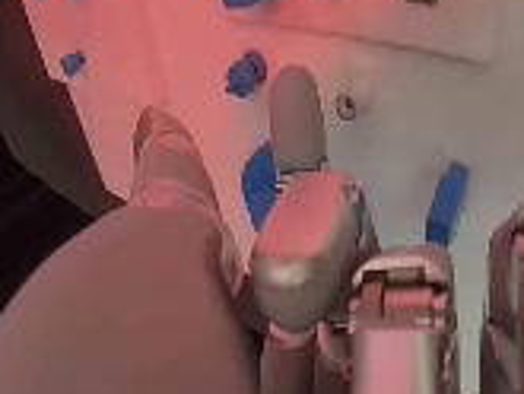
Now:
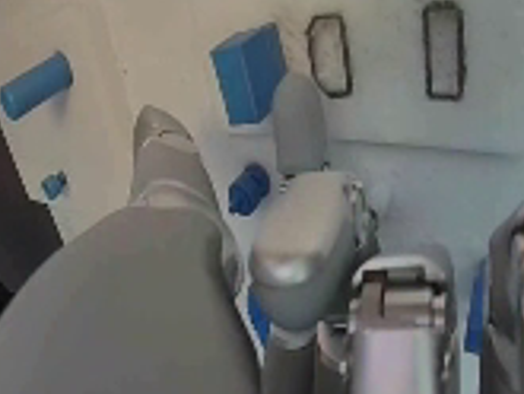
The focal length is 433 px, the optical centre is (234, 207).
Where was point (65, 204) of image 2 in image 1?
[81, 82]
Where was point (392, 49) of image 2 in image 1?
out of view
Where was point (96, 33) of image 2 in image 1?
out of view
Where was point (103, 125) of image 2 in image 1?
[117, 5]
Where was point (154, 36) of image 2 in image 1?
out of view
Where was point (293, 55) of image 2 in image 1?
out of view
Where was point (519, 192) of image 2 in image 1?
[487, 100]
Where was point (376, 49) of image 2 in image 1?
out of view
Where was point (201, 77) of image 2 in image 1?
out of view
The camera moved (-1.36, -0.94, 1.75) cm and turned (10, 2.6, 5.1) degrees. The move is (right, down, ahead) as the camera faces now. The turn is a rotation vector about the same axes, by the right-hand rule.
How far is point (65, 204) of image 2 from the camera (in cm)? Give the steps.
Match in image 1: (81, 82)
Lens distortion: too large to triangulate
Depth by eye ≈ 28.6 cm
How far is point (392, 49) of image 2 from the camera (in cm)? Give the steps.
Match in image 1: out of view, so can't triangulate
Depth by eye ≈ 13.0 cm
